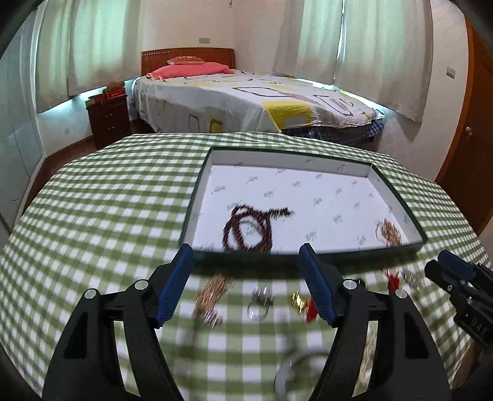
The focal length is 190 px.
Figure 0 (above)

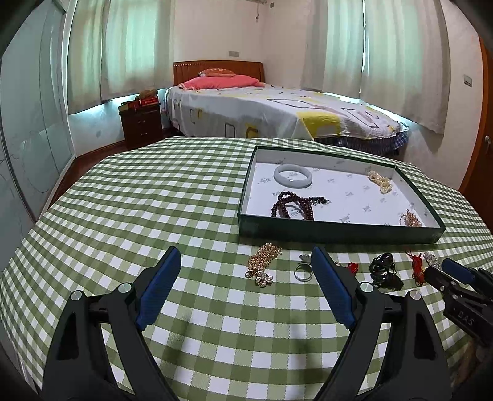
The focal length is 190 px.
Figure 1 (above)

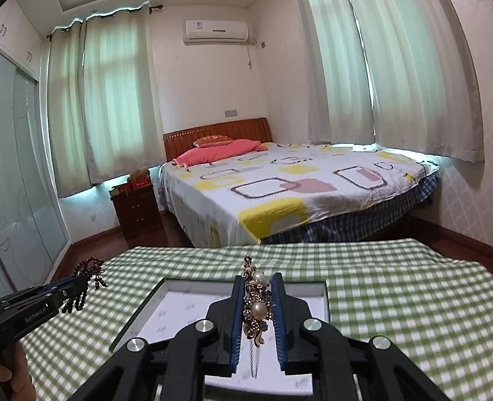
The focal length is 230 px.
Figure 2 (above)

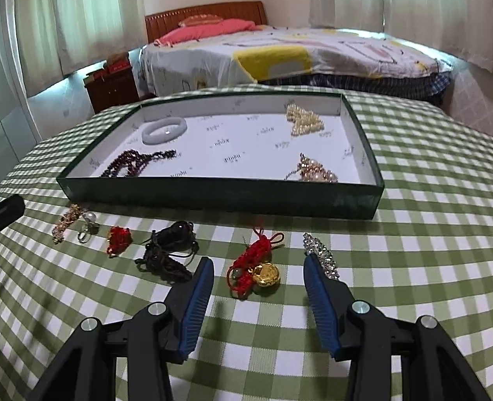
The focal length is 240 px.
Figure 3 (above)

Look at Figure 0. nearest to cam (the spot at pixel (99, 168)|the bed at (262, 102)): the spot at pixel (99, 168)
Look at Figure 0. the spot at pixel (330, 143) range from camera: 21.0 inches
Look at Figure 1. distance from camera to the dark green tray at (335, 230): 7.6 inches
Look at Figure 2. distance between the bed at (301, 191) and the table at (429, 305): 21.8 inches
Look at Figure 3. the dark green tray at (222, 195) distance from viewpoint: 7.1 inches
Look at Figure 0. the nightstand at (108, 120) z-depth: 56.8 inches
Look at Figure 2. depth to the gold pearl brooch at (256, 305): 4.2 inches
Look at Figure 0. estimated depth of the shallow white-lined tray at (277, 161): 13.2 inches
